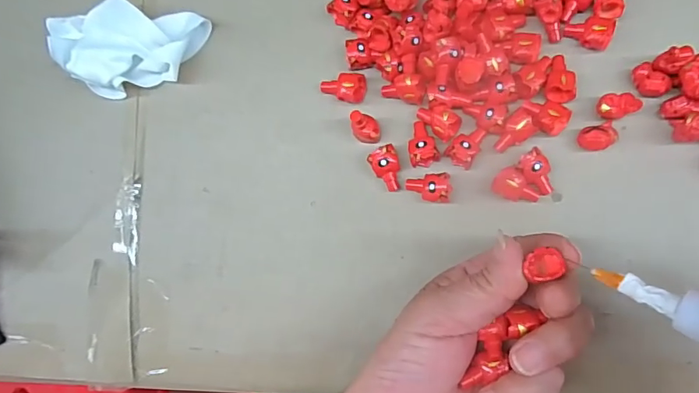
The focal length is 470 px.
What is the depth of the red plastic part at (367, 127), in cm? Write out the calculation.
Edges: (364, 113), (364, 143)
Actual size ~ 1.7 cm
Apparent size = 143 - 113 = 30 px
Depth = focal length * actual size / apparent size = 470 * 1.7 / 30 = 26.6 cm
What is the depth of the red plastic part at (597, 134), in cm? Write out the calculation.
Edges: (577, 144), (618, 133)
Actual size ~ 2.3 cm
Apparent size = sqrt((618 - 577)**2 + (144 - 133)**2) = 42 px
Depth = focal length * actual size / apparent size = 470 * 2.3 / 42 = 25.7 cm
